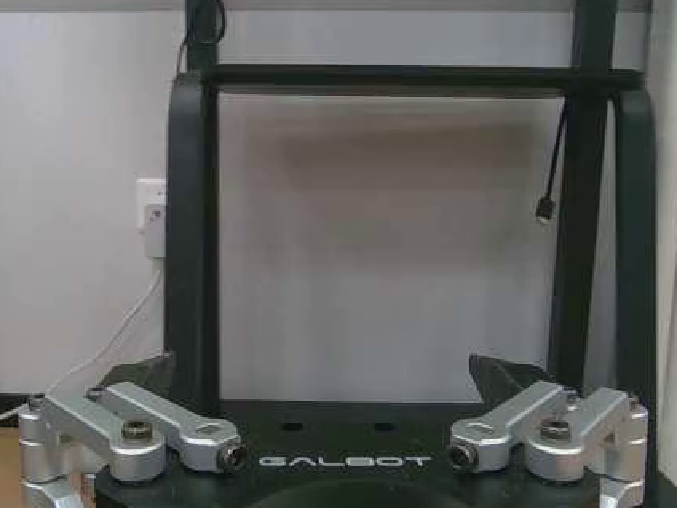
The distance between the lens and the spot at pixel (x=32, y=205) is 97.2 centimeters.
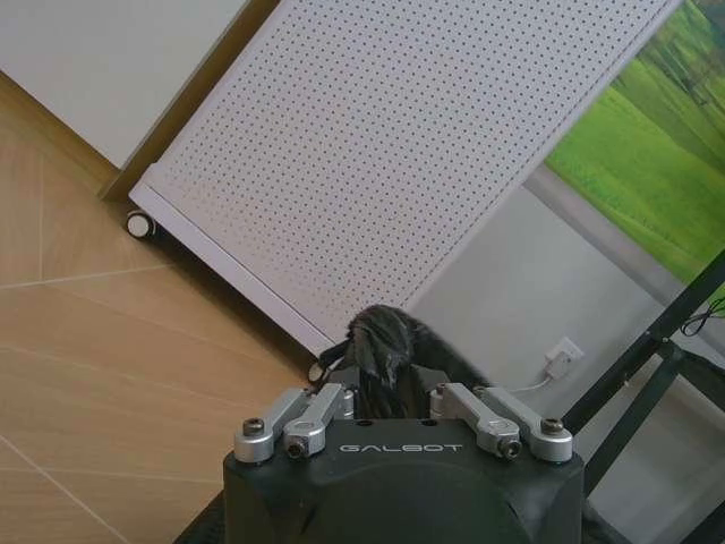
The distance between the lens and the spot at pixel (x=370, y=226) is 82.9 centimeters.
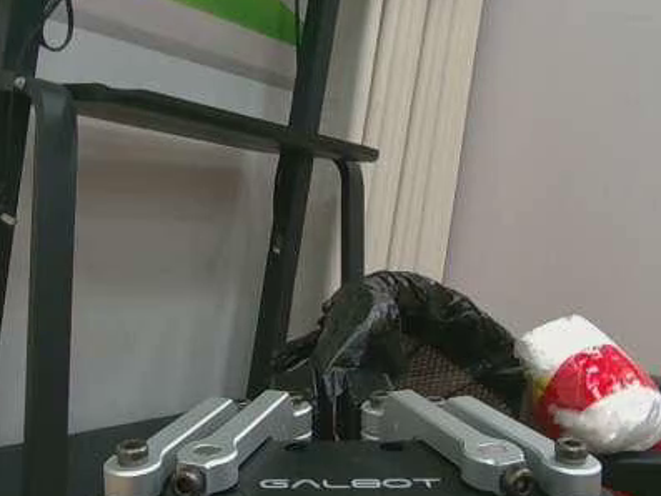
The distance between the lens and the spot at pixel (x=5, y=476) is 82.8 centimeters.
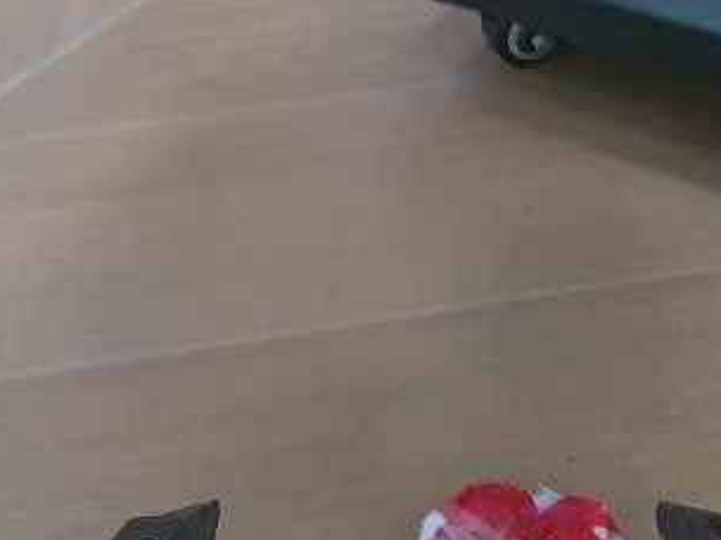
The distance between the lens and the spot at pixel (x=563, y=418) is 31.0 centimeters.
